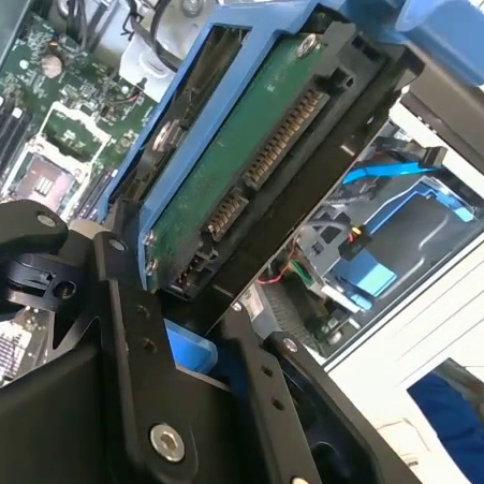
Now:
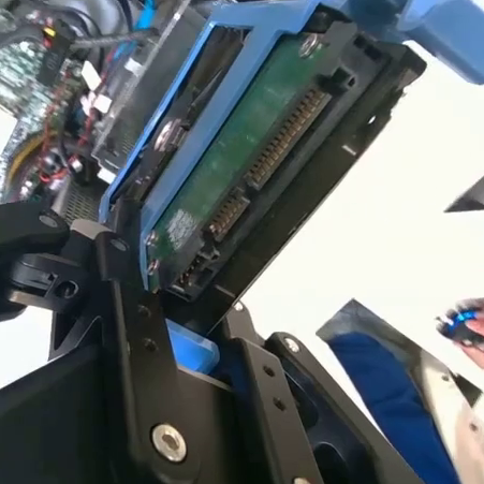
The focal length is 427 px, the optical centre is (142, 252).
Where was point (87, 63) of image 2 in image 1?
hidden
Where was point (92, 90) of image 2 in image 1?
hidden
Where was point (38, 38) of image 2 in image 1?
hidden
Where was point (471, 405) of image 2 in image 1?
out of view
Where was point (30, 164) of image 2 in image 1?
hidden
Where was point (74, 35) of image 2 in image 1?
hidden
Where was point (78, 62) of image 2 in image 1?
hidden
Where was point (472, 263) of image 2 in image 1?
out of view
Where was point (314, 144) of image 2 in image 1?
moved
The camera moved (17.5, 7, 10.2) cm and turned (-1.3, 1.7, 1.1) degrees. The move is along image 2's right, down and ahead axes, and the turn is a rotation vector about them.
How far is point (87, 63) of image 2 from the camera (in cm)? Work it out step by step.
Match in image 1: hidden, so can't triangulate
Depth ≈ 33.1 cm
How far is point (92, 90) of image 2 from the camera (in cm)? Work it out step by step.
Match in image 1: hidden, so can't triangulate
Depth ≈ 33.4 cm
